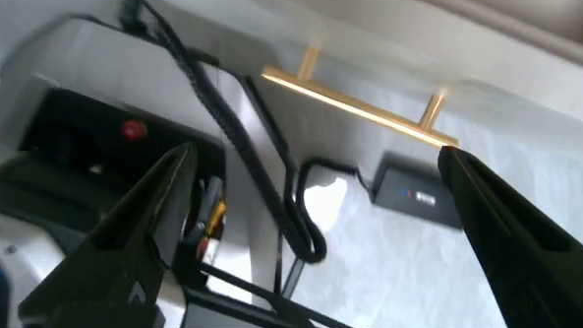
**how about point (338, 261), is it farther than 30 centimetres from the camera**
Yep.

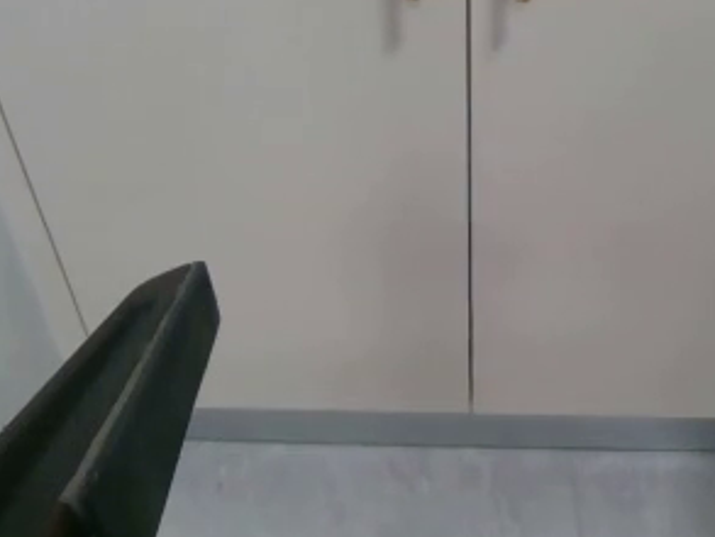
**how about the cupboard doors at pixel (459, 115), is it farther than 80 centimetres from the camera**
Nope.

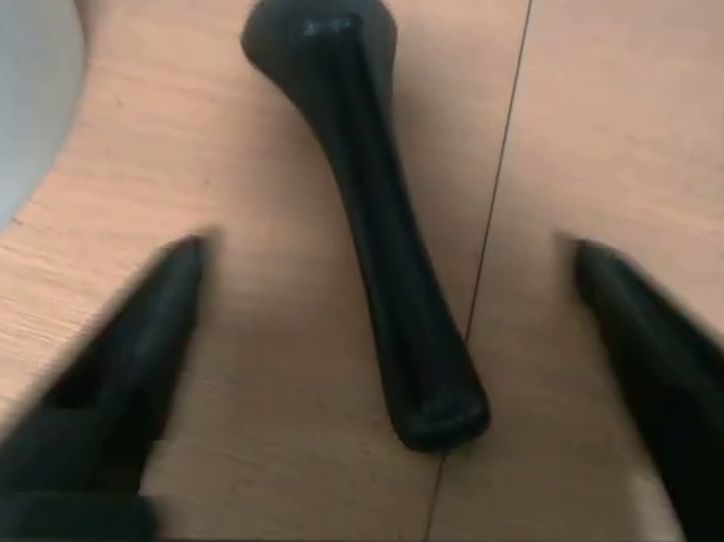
**how about point (559, 127), is it farther than 9 centimetres from the camera**
Yep.

